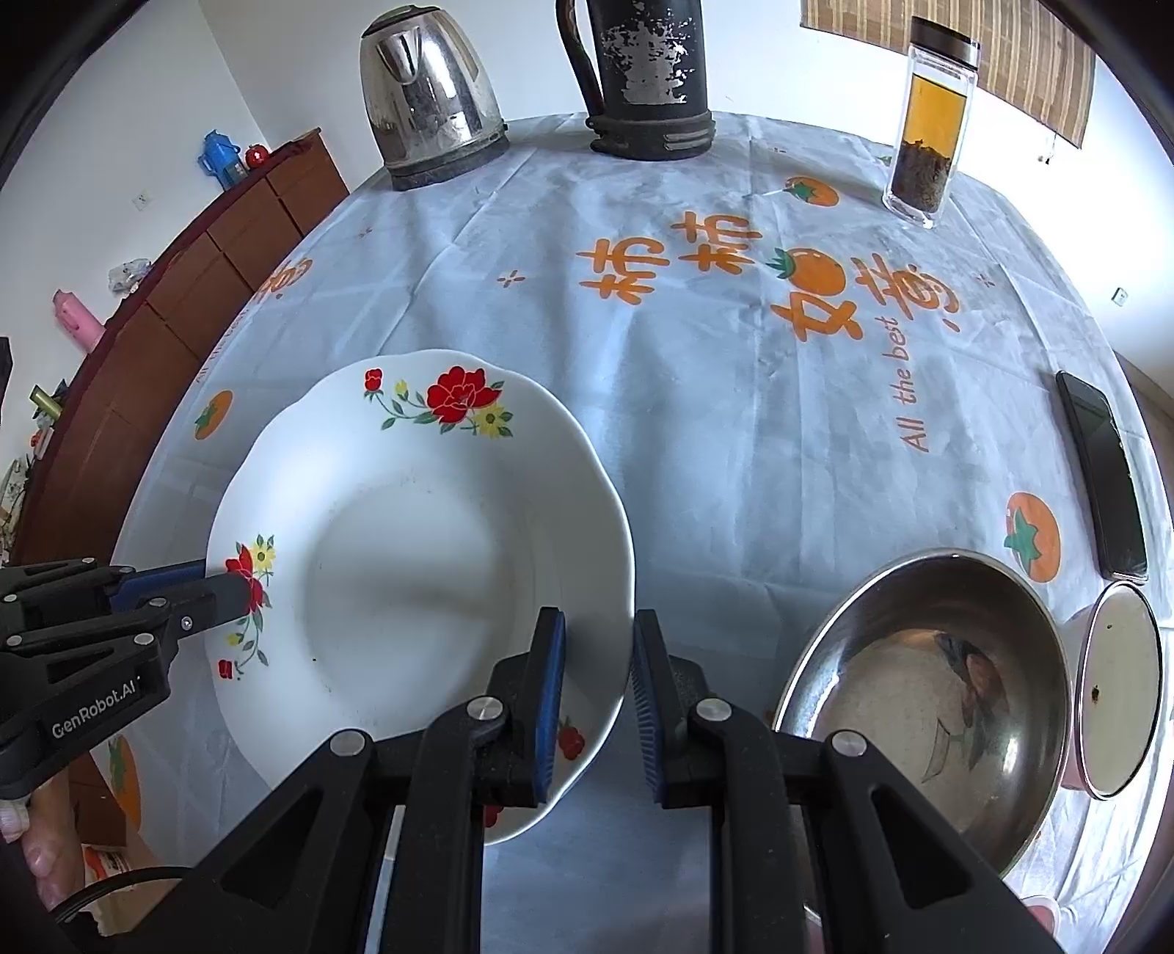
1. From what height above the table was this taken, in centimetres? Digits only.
18.2
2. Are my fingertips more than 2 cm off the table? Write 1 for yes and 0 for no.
1
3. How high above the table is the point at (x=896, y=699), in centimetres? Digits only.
2.7
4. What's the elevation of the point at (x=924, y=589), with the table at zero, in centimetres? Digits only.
5.3
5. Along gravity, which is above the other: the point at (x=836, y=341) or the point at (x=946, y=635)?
point at (x=946, y=635)
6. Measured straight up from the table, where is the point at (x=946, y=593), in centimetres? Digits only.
5.2
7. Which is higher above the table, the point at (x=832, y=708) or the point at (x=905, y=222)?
point at (x=832, y=708)
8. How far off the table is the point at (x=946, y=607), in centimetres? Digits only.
4.9
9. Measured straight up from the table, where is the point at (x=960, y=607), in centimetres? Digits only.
5.0
